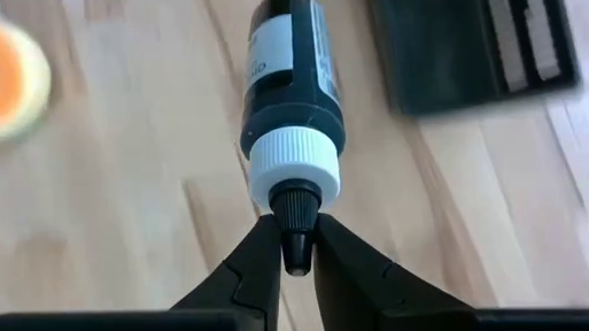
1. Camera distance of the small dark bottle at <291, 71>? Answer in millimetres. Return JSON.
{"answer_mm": 120}
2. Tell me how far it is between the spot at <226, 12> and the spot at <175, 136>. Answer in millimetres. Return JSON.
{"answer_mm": 98}
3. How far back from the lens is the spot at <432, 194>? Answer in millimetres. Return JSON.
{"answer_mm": 276}
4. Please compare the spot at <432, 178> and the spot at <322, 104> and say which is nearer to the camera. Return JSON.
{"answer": "spot at <322, 104>"}
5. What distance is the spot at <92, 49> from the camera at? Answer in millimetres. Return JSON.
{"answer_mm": 258}
